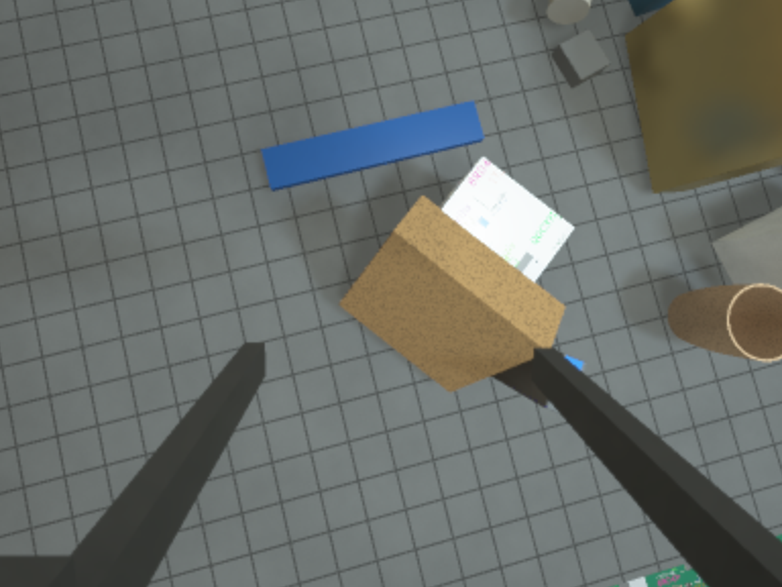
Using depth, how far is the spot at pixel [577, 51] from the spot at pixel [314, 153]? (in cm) 22.4
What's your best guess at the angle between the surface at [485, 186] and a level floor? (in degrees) 0
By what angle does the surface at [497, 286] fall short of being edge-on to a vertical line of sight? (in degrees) 60
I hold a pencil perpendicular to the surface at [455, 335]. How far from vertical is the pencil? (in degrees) 60
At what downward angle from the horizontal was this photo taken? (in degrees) 85
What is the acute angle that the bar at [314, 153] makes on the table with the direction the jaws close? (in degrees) 15
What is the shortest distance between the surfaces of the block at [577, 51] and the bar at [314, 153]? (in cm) 8.0
